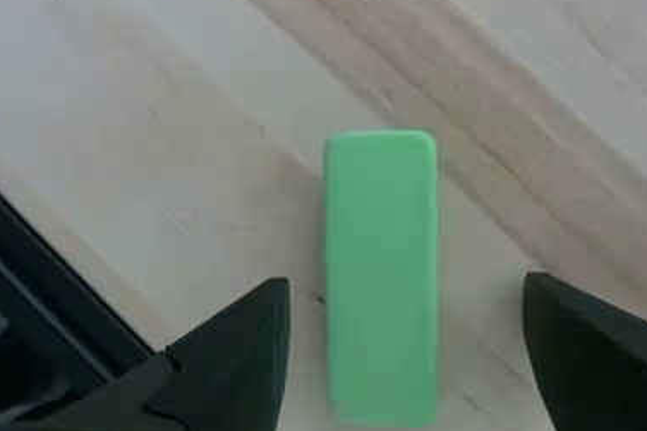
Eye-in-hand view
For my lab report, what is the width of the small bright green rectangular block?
Somewhere near 2.1 centimetres.
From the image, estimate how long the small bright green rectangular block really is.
Around 5.6 centimetres, longest side.
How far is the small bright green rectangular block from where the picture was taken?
The camera is 10.5 centimetres from the small bright green rectangular block.
